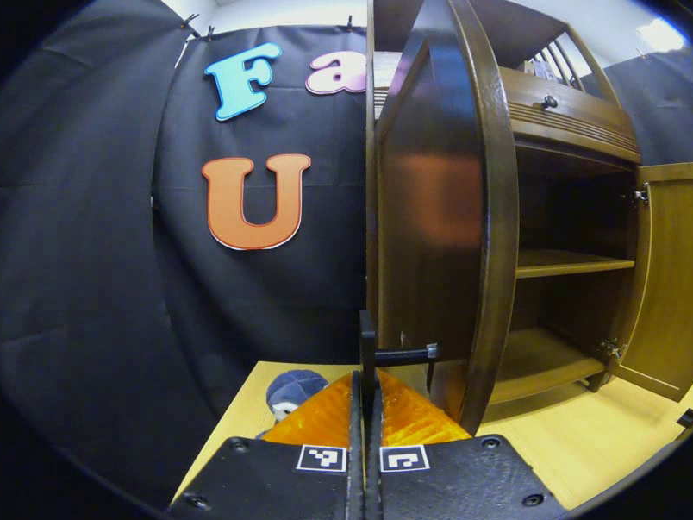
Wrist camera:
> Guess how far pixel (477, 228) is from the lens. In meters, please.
0.096 m.
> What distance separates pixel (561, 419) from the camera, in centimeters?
Looks like 34.1 cm.
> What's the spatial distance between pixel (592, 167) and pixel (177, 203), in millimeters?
Looks like 985 mm.
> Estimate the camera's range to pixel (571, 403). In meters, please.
Around 0.380 m.
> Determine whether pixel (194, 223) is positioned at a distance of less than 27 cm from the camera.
No
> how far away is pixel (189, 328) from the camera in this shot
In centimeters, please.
Close to 69.4 cm.
